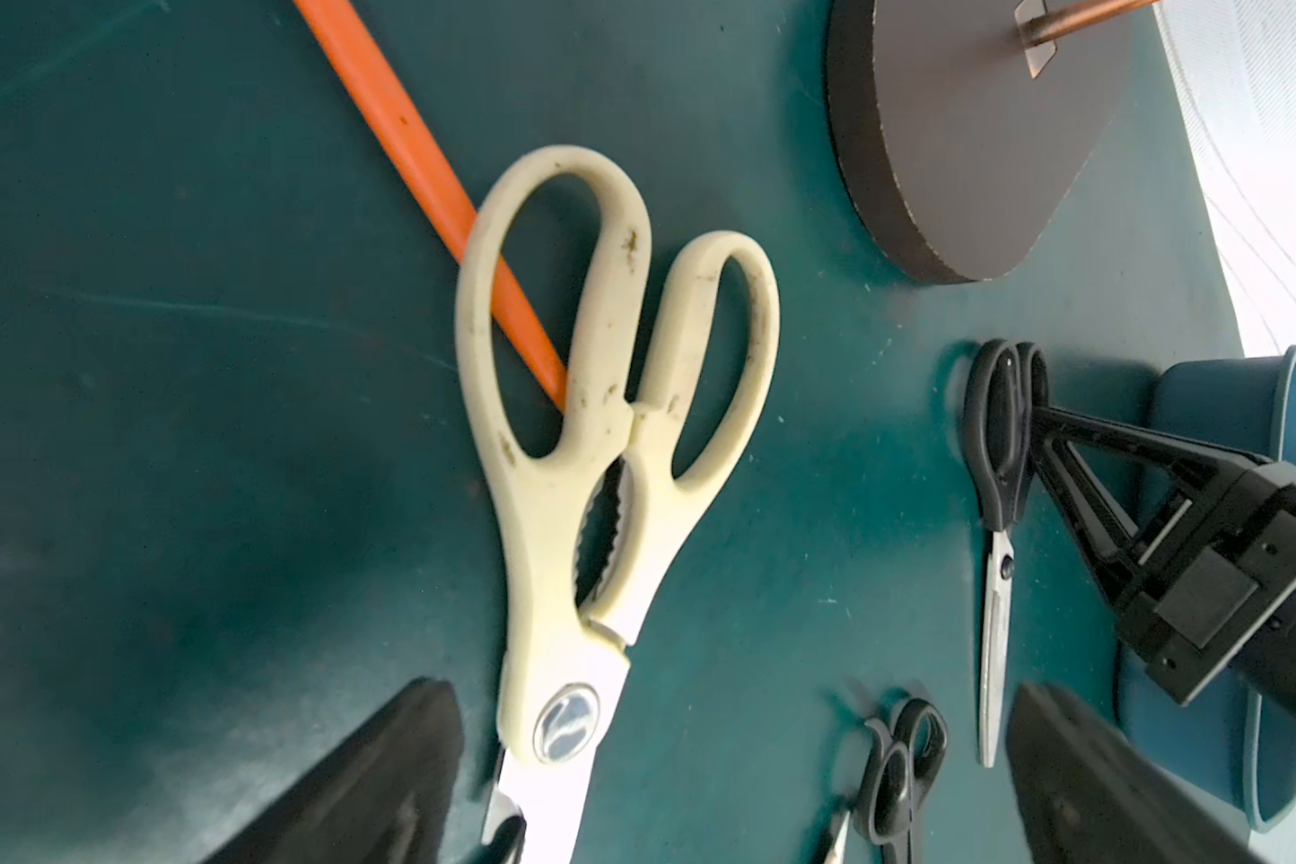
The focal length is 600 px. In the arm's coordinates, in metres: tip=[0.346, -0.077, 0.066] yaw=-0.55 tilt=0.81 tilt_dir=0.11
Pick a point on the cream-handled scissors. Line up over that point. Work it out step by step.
Cream-handled scissors: at (562, 676)
Spot straight below the gripper: (601, 625)
Error right in the picture ≈ -0.008 m
Error up in the picture ≈ -0.007 m
Picture right, in the arm's axes = (cos(yaw), sin(yaw)) = (cos(-0.55), sin(-0.55)) = (0.853, -0.523)
Picture up, in the arm's axes = (-sin(yaw), cos(yaw)) = (0.523, 0.853)
Move = error right * picture right + error up * picture up = -0.008 * (0.853, -0.523) + (-0.007) * (0.523, 0.853) = (-0.010, -0.002) m
New position = tip + move = (0.346, -0.077) + (-0.010, -0.002) = (0.336, -0.079) m
Length of the move = sqrt((-0.010)^2 + (-0.002)^2) = 0.010 m
Already lined up (within 0.02 m)? 0.010 < 0.02, so yes
